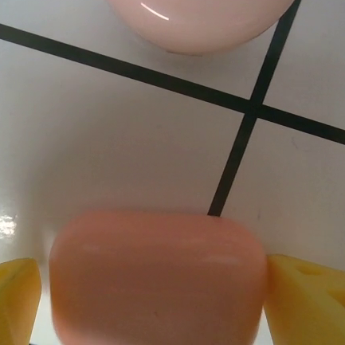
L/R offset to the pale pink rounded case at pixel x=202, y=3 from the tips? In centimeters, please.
Right by 1.1 cm.
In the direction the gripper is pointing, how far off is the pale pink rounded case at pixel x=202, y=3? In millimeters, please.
7 mm.
